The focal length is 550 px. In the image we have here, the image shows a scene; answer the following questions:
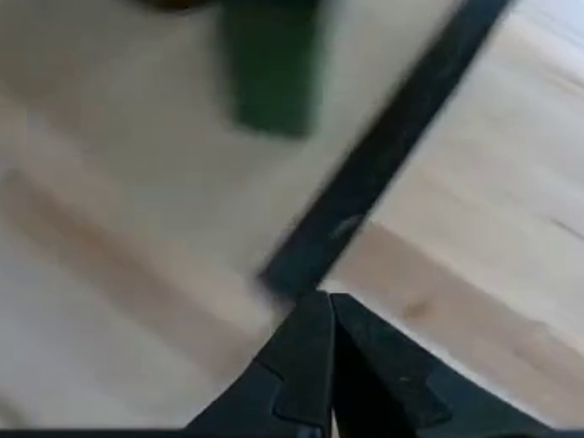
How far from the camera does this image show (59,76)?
352 millimetres

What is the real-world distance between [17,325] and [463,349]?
26.2 centimetres

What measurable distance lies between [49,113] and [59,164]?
0.116ft

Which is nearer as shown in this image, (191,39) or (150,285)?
(150,285)

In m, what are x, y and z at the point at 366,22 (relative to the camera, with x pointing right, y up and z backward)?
(0.049, 0.130, -0.363)

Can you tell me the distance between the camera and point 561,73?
1.171 ft

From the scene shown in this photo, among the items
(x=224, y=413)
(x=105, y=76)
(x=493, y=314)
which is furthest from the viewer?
(x=105, y=76)

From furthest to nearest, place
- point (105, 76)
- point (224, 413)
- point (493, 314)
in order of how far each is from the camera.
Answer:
point (105, 76)
point (493, 314)
point (224, 413)

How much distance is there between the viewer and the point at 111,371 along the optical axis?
312mm

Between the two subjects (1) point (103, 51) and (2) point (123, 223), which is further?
(1) point (103, 51)

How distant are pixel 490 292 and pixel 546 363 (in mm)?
50

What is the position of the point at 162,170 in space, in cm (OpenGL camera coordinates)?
(-8.1, 3.0, -33.9)

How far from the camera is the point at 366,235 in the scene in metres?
0.332

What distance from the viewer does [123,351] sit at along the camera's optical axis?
1.033ft

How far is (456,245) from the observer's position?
1.088ft

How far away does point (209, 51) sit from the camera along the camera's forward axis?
35.7cm

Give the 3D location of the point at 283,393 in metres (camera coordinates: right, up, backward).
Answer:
(-0.001, -0.021, -0.064)

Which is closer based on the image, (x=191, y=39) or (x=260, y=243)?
(x=260, y=243)

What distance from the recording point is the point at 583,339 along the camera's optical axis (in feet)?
1.051

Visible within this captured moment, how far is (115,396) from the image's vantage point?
0.309 m

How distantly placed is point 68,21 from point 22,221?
0.138 metres

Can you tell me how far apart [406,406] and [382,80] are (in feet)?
1.039

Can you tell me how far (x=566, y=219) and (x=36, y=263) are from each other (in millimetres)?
324
